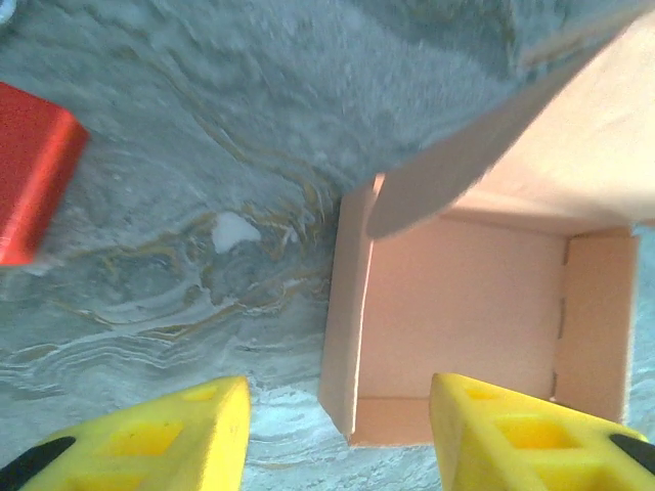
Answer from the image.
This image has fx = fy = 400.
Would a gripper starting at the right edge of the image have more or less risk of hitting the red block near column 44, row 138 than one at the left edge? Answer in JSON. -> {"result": "less"}
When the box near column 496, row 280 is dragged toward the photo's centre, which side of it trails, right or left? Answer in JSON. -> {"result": "right"}
